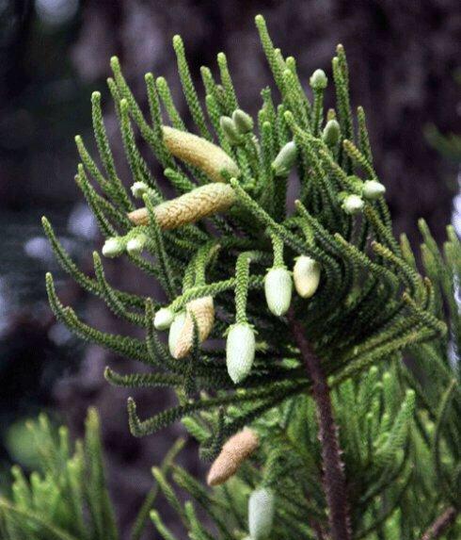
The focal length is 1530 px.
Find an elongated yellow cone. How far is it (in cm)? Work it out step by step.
Pixel: (188, 206)
Endpoints: (133, 222), (234, 193)
Size in the image = √((234 − 133)² + (222 − 193)²) = 105 px
Real size ≈ 6.6 cm
Depth = focal length × real size ÷ size in the image = 1530 × 6.6 ÷ 105 = 96.2 cm
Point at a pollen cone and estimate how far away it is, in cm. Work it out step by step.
Pixel: (232, 456)
Endpoints: (209, 484), (253, 432)
Size in the image = √((253 − 209)² + (484 − 432)²) = 68 px
Real size ≈ 4.7 cm
Depth = focal length × real size ÷ size in the image = 1530 × 4.7 ÷ 68 = 105.8 cm
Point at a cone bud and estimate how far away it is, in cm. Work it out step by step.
Pixel: (201, 322)
Endpoints: (178, 357), (210, 296)
Size in the image = √((210 − 178)² + (357 − 296)²) = 69 px
Real size ≈ 4.2 cm
Depth = focal length × real size ÷ size in the image = 1530 × 4.2 ÷ 69 = 93.1 cm
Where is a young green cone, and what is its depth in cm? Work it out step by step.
Pixel: (240, 351)
Endpoints: (236, 383), (242, 322)
Size in the image = √((242 − 236)² + (383 − 322)²) = 61 px
Real size ≈ 3.6 cm
Depth = focal length × real size ÷ size in the image = 1530 × 3.6 ÷ 61 = 90.3 cm
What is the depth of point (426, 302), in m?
0.99
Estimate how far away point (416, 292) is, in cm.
97.9
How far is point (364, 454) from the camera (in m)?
1.12
